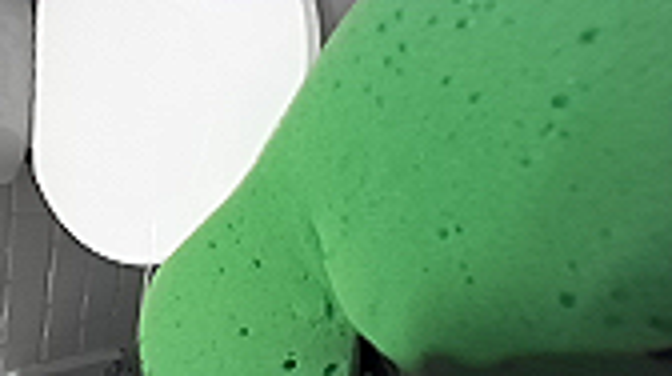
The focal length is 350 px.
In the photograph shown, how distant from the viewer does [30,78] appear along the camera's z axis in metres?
0.528

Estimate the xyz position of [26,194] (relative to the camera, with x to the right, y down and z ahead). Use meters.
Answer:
(-0.631, 0.006, 0.728)

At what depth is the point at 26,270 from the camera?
77.2cm

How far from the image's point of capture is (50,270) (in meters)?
0.808

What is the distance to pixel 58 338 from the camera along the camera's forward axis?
2.848 ft

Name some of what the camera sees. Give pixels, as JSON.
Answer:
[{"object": "sponge", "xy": [482, 182]}]

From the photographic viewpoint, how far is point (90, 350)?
927 millimetres

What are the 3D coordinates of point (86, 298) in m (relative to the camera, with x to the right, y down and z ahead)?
(-0.614, 0.273, 0.886)

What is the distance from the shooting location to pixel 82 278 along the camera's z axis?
0.867 m

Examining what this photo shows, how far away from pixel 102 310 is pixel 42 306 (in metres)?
0.135

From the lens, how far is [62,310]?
33.64 inches

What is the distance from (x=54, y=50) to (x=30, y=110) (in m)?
0.177

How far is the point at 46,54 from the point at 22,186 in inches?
16.83

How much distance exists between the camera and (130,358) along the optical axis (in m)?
1.001
